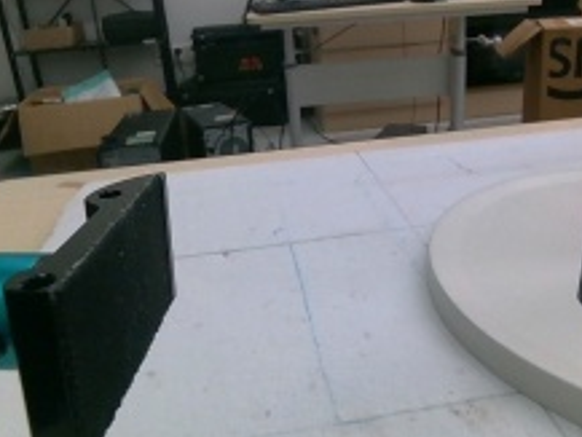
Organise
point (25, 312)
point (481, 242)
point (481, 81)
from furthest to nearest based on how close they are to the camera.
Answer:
point (481, 81) > point (481, 242) > point (25, 312)

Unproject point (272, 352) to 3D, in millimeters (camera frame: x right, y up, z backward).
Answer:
(-7, -49, -220)

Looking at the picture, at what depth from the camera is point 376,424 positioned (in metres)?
0.182

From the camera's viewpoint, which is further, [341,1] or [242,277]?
[341,1]

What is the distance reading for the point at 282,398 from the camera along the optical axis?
0.647 feet

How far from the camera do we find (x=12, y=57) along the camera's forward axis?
2.780 meters

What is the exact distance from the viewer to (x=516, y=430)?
0.570 feet

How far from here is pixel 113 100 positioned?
239.8 centimetres

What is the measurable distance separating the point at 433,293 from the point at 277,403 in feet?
0.264

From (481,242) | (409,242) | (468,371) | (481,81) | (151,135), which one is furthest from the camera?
(481,81)

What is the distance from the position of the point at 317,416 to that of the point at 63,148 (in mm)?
2499

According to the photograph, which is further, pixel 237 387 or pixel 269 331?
pixel 269 331

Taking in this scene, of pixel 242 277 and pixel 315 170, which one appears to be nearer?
pixel 242 277

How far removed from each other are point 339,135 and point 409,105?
0.356 m

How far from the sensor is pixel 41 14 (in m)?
3.023

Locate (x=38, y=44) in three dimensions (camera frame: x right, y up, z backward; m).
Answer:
(-1.218, 0.847, -2.835)

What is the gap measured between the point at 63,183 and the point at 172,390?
280mm

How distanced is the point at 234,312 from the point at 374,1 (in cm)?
154.6

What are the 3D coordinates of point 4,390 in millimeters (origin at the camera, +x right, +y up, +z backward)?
(-101, -61, -215)

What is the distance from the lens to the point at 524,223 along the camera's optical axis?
0.889 ft

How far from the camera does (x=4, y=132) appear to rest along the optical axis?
289.5cm

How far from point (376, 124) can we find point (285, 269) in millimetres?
2530

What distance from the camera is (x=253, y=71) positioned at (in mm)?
2819
